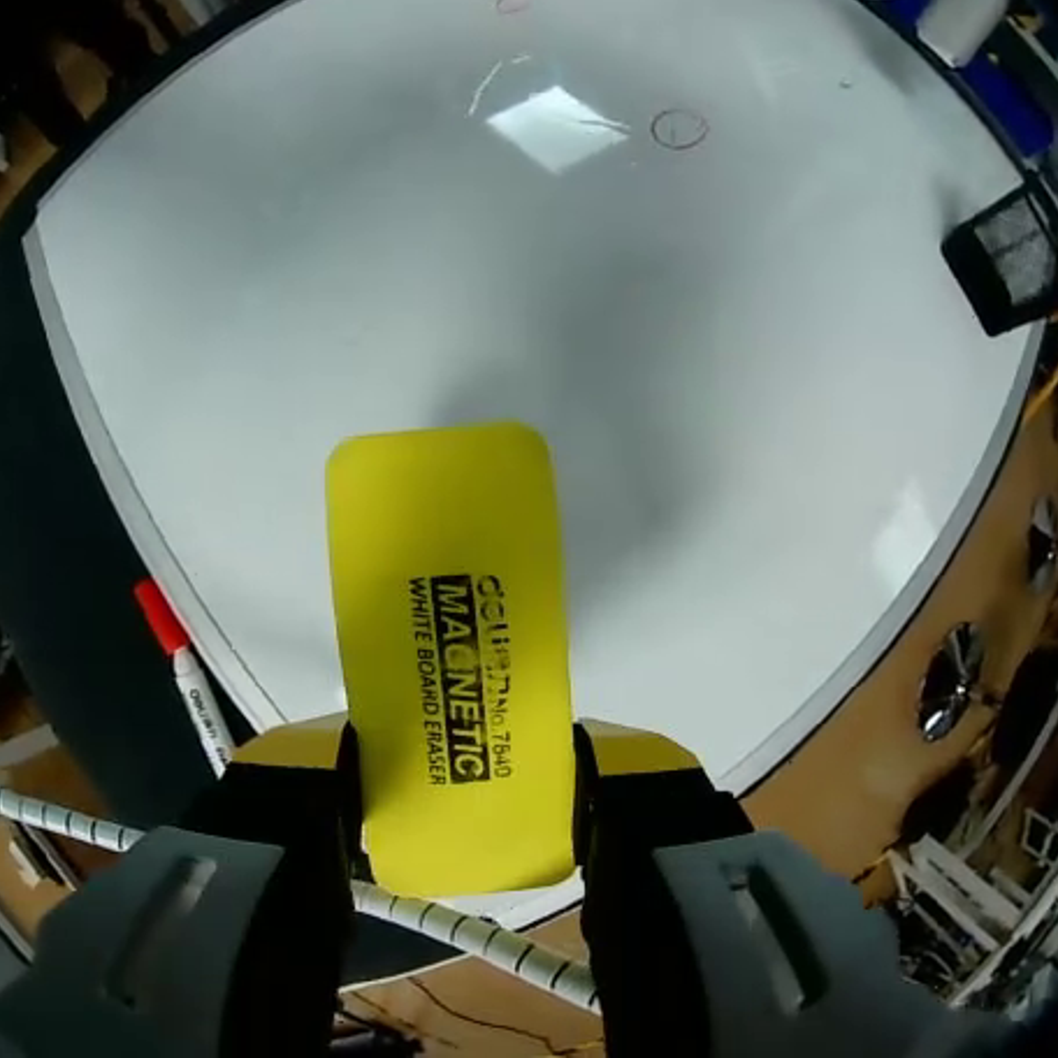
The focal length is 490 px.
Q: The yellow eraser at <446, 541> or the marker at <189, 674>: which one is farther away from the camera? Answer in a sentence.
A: Of the yellow eraser at <446, 541> and the marker at <189, 674>, the more remote from the camera is the marker.
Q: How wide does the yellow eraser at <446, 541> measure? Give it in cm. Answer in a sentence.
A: Side to side, the width of the yellow eraser at <446, 541> is about 4.6 centimetres.
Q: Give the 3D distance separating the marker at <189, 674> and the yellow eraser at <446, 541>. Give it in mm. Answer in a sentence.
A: Going straight from the marker at <189, 674> to the yellow eraser at <446, 541> covers 174 millimetres.
